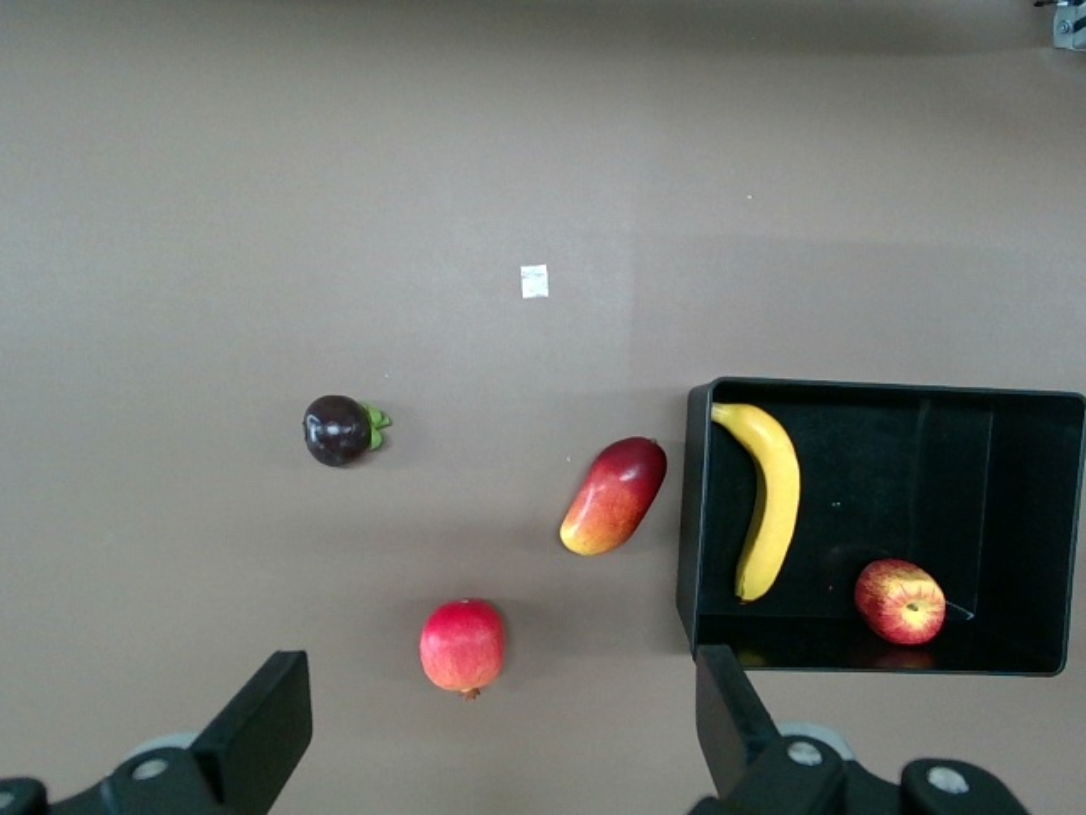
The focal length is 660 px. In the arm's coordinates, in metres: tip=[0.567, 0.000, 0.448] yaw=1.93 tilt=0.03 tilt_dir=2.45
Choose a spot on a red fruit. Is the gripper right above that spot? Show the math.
Red fruit: pixel (462, 644)
Spot straight below the gripper: (524, 446)
Offset right in the image ≈ -0.055 m
Offset up in the image ≈ -0.162 m
Image right, in the arm's axes = (cos(yaw), sin(yaw)) = (cos(1.93), sin(1.93)) = (-0.352, 0.936)
Image up, in the arm's axes = (-sin(yaw), cos(yaw)) = (-0.936, -0.352)
Move = offset right × image right + offset up × image up = -0.055 × (-0.352, 0.936) + (-0.162) × (-0.936, -0.352) = (0.171, 0.006) m
Goal = tip + move = (0.567, 0.000) + (0.171, 0.006) = (0.738, 0.006) m
Distance to move = √(0.171² + 0.006²) = 0.171 m
Lined up (within 0.02 m)? 0.171 ≥ 0.02, so no
